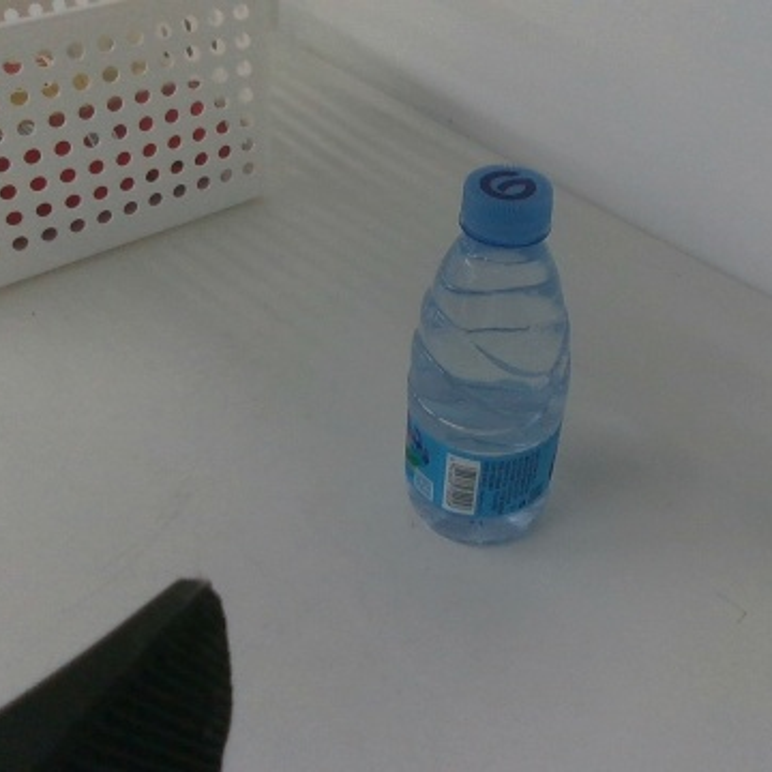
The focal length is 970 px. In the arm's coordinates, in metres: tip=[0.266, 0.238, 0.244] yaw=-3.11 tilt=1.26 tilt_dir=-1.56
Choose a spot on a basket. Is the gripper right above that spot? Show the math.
Basket: at (20, 131)
Going straight down, the gripper lands: below the image
Error right in the image ≈ -0.215 m
Error up in the image ≈ 0.363 m
Image right, in the arm's axes = (cos(yaw), sin(yaw)) = (cos(-3.11), sin(-3.11)) = (-1.000, -0.032)
Image up, in the arm's axes = (-sin(yaw), cos(yaw)) = (0.032, -1.000)
Move = error right · image right + error up · image up = -0.215 · (-1.000, -0.032) + 0.363 · (0.032, -1.000) = (0.227, -0.356) m
New position = tip + move = (0.266, 0.238) + (0.227, -0.356) = (0.493, -0.118) m
Length of the move = √(0.227² + (-0.356)²) = 0.422 m
Lined up (within 0.02 m)? 0.422 ≥ 0.02, so no
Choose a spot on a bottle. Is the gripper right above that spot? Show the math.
Bottle: at (492, 342)
Going straight down, the gripper lands: below the image
Error right in the image ≈ 0.009 m
Error up in the image ≈ 0.213 m
Image right, in the arm's axes = (cos(yaw), sin(yaw)) = (cos(-3.11), sin(-3.11)) = (-1.000, -0.032)
Image up, in the arm's axes = (-sin(yaw), cos(yaw)) = (0.032, -1.000)
Move = error right · image right + error up · image up = 0.009 · (-1.000, -0.032) + 0.213 · (0.032, -1.000) = (-0.002, -0.213) m
New position = tip + move = (0.266, 0.238) + (-0.002, -0.213) = (0.264, 0.025) m
Length of the move = √((-0.002)² + (-0.213)²) = 0.213 m
Lined up (within 0.02 m)? 0.213 ≥ 0.02, so no
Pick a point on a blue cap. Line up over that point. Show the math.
Blue cap: at (509, 196)
Going straight down, the gripper lands: below the image
Error right in the image ≈ 0.010 m
Error up in the image ≈ 0.228 m
Image right, in the arm's axes = (cos(yaw), sin(yaw)) = (cos(-3.11), sin(-3.11)) = (-1.000, -0.032)
Image up, in the arm's axes = (-sin(yaw), cos(yaw)) = (0.032, -1.000)
Move = error right · image right + error up · image up = 0.010 · (-1.000, -0.032) + 0.228 · (0.032, -1.000) = (-0.003, -0.228) m
New position = tip + move = (0.266, 0.238) + (-0.003, -0.228) = (0.263, 0.010) m
Length of the move = √((-0.003)² + (-0.228)²) = 0.228 m
Lined up before moving (within 0.02 m)? 0.228 ≥ 0.02, so no
